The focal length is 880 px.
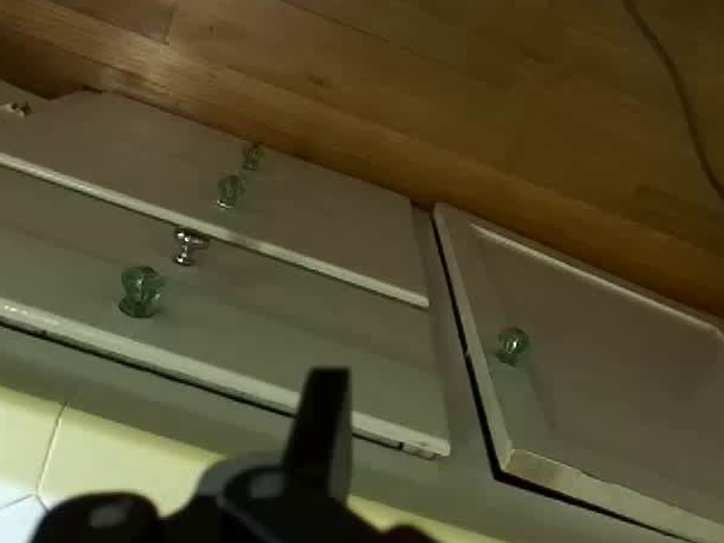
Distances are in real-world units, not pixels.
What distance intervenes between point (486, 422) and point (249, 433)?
0.754ft

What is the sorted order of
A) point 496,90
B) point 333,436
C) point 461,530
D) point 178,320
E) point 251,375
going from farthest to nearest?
1. point 496,90
2. point 178,320
3. point 251,375
4. point 461,530
5. point 333,436

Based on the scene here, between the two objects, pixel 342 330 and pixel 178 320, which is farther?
pixel 342 330

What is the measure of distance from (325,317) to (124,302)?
178mm

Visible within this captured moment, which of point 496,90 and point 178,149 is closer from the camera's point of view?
point 178,149

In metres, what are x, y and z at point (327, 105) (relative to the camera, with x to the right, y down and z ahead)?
(-0.048, -0.238, 1.279)

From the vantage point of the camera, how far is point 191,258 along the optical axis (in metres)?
0.734

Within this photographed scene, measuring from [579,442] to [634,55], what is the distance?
793mm

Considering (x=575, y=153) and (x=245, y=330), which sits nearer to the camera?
(x=245, y=330)

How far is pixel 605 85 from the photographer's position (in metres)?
1.270

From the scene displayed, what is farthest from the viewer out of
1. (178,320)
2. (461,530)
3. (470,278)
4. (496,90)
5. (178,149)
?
(496,90)

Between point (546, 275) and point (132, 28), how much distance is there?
661mm

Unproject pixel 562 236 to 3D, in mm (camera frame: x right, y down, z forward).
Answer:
(307, -54, 1335)

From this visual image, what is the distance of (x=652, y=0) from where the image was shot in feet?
4.055

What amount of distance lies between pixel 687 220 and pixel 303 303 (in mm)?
817

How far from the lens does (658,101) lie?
1.277m

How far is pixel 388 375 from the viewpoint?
0.653 meters

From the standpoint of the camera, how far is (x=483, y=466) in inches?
23.27

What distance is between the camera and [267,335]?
0.639 meters

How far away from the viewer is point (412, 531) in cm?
9.8

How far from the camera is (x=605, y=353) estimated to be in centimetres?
89.1

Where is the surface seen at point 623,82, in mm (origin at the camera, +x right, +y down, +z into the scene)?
(380, -274, 1270)

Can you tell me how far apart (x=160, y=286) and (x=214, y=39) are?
0.732 meters
